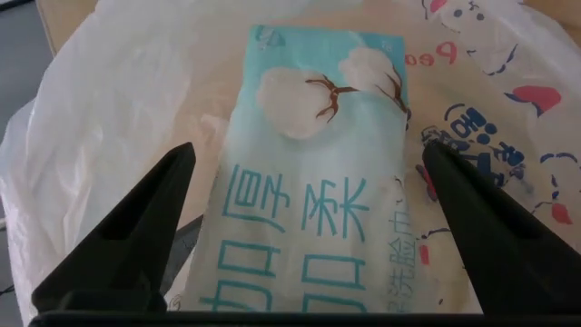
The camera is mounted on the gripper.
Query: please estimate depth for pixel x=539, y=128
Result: 7.4 inches.
